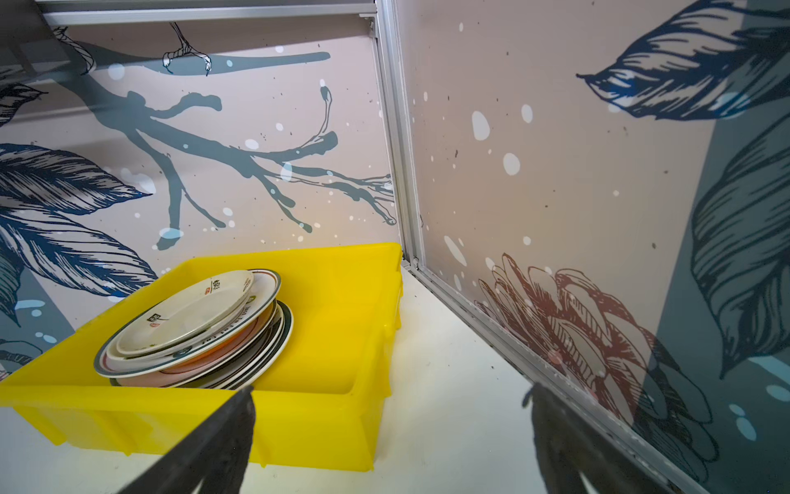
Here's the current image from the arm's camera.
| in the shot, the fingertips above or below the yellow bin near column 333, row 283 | below |
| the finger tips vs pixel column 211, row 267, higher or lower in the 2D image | lower |
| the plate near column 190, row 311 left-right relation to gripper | left |
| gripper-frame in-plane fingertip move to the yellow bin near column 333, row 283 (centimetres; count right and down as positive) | -9, 15 |
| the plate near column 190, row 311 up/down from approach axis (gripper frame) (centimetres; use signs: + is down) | 16 |
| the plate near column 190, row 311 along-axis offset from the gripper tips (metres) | 0.23 |
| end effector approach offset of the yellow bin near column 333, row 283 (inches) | 12 |
